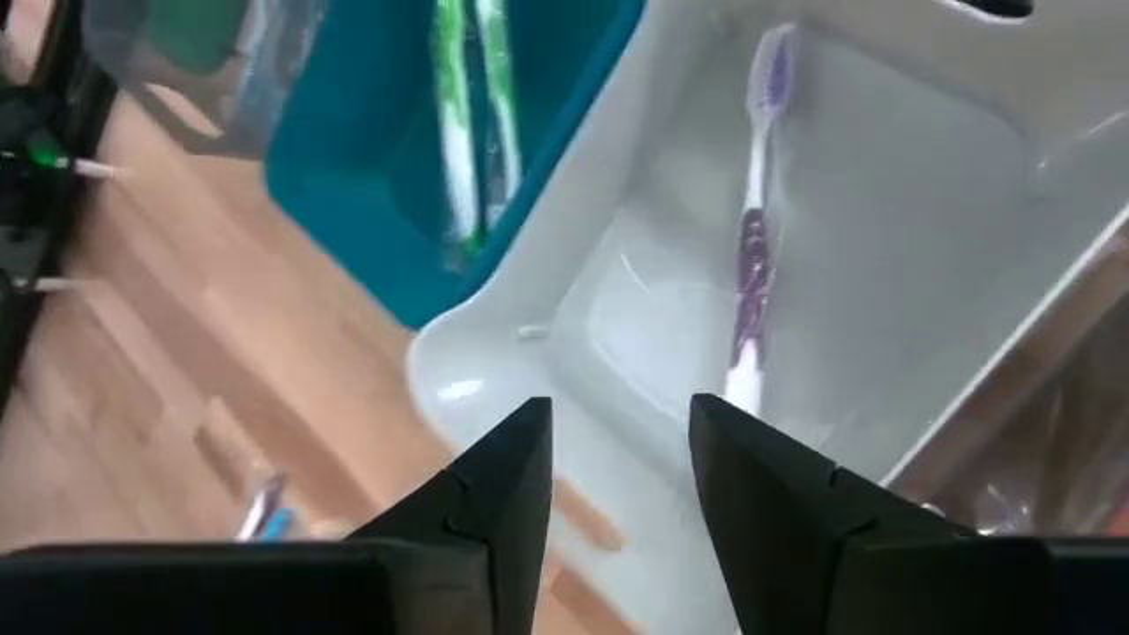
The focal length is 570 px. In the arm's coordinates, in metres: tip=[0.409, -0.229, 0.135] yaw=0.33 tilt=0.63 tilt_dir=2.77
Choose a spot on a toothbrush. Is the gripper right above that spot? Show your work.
Toothbrush: at (770, 73)
Where the gripper would land: (758, 376)
Offset right in the picture ≈ 0.007 m
Offset up in the picture ≈ 0.112 m
Picture right, in the arm's axes = (cos(yaw), sin(yaw)) = (cos(0.33), sin(0.33)) = (0.946, 0.324)
Picture up, in the arm's axes = (-sin(yaw), cos(yaw)) = (-0.324, 0.946)
Move = offset right * picture right + offset up * picture up = 0.007 * (0.946, 0.324) + 0.112 * (-0.324, 0.946) = (-0.030, 0.108) m
New position = tip + move = (0.409, -0.229) + (-0.030, 0.108) = (0.379, -0.121) m
Distance to move = sqrt((-0.030)^2 + 0.108^2) = 0.112 m
Lined up (within 0.02 m)? 0.112 >= 0.02, so no
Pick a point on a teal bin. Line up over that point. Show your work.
Teal bin: at (355, 157)
Where the gripper would land: (758, 376)
Offset right in the picture ≈ -0.190 m
Offset up in the picture ≈ 0.104 m
Picture right, in the arm's axes = (cos(yaw), sin(yaw)) = (cos(0.33), sin(0.33)) = (0.946, 0.324)
Picture up, in the arm's axes = (-sin(yaw), cos(yaw)) = (-0.324, 0.946)
Move = offset right * picture right + offset up * picture up = -0.190 * (0.946, 0.324) + 0.104 * (-0.324, 0.946) = (-0.213, 0.037) m
New position = tip + move = (0.409, -0.229) + (-0.213, 0.037) = (0.196, -0.192) m
Distance to move = sqrt((-0.213)^2 + 0.037^2) = 0.216 m
Lined up to begin with (within 0.02 m)? 0.216 >= 0.02, so no
